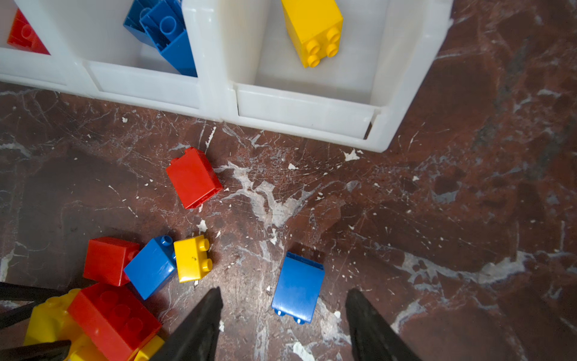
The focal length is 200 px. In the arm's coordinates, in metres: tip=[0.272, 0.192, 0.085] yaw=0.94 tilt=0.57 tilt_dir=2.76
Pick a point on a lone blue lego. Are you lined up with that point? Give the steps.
Lone blue lego: pixel (298, 286)
Going straight down, the gripper lands at: (292, 259)
Gap right in the picture: about 0.005 m
Gap up in the picture: about -0.019 m
Picture right, in the arm's axes = (cos(yaw), sin(yaw)) = (cos(0.94), sin(0.94)) = (0.590, 0.808)
Picture up, in the arm's axes = (-sin(yaw), cos(yaw)) = (-0.808, 0.590)
Move = gap right * picture right + gap up * picture up = 0.005 * (0.590, 0.808) + (-0.019) * (-0.808, 0.590) = (0.018, -0.007) m
Target = tip + move = (0.272, 0.192) + (0.018, -0.007) = (0.290, 0.185) m
Distance to move = sqrt(0.018^2 + (-0.007)^2) = 0.019 m
Lined up (within 0.02 m)? 0.019 < 0.02, so yes
